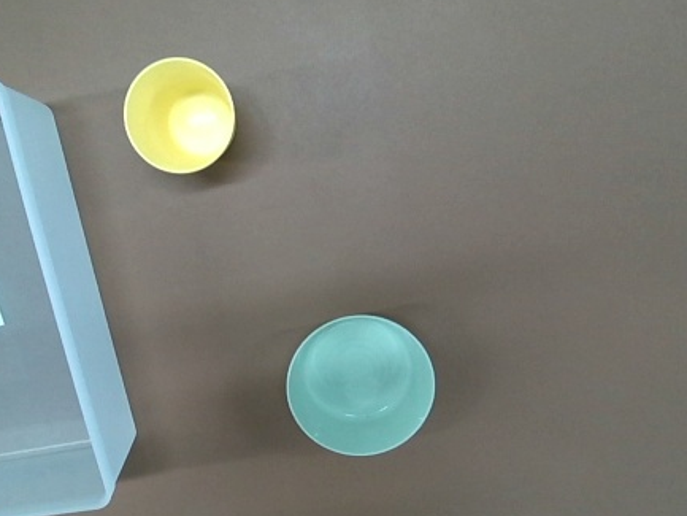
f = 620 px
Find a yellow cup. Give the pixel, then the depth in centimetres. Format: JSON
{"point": [181, 115], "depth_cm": 49.5}
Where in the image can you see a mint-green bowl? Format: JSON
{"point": [360, 385]}
